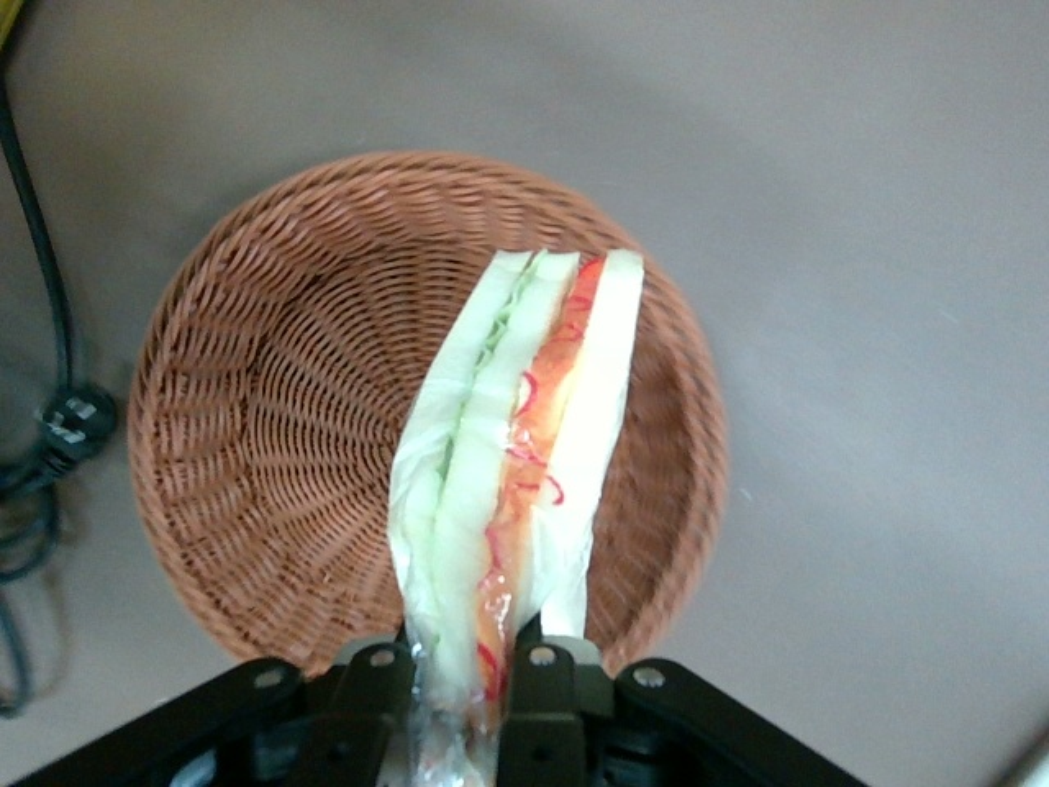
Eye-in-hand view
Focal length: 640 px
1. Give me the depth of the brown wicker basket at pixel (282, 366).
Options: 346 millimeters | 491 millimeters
346 millimeters
